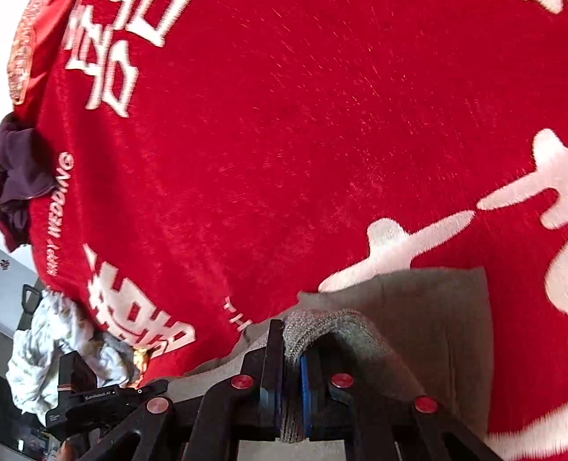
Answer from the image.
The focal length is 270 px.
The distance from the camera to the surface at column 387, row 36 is 150 mm.
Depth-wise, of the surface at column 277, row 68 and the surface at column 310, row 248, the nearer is the surface at column 277, row 68.
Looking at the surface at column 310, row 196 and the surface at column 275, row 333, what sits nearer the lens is the surface at column 275, row 333.
